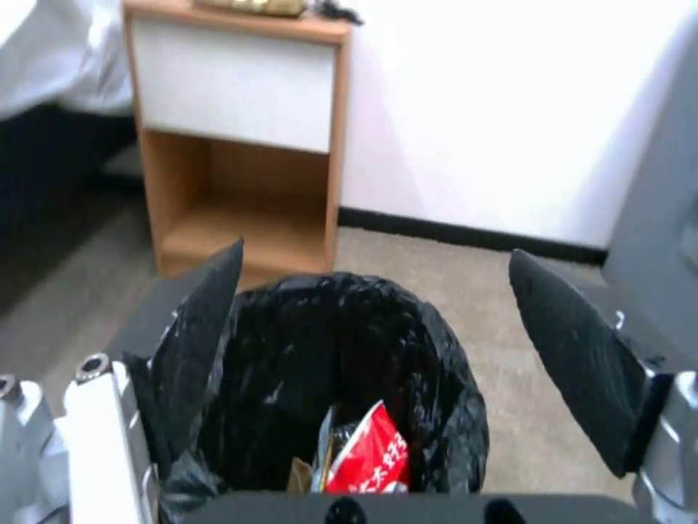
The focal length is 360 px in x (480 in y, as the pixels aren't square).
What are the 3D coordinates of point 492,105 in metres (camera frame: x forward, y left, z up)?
(0.973, -0.399, 0.322)

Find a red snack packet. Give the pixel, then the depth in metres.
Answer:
(369, 455), 0.412 metres

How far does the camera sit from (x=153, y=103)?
680 mm

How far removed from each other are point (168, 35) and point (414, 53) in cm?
59.4

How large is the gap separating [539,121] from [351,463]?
0.904m

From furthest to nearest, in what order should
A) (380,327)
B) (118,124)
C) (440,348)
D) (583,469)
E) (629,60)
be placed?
(629,60) → (118,124) → (583,469) → (380,327) → (440,348)

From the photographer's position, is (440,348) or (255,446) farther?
(255,446)

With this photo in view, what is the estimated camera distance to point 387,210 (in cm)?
110.2

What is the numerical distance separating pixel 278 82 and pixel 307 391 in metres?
0.426

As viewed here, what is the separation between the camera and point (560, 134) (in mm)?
988

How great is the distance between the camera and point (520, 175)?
1.037 metres

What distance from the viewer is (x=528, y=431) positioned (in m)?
0.663

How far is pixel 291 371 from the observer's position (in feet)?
1.476

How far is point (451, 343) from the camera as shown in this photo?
0.362 meters

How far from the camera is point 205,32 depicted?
2.065 ft

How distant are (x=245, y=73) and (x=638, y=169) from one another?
1079 millimetres

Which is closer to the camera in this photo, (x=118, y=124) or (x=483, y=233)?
(x=118, y=124)

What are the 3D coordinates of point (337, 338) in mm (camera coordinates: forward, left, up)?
(450, 12, -72)
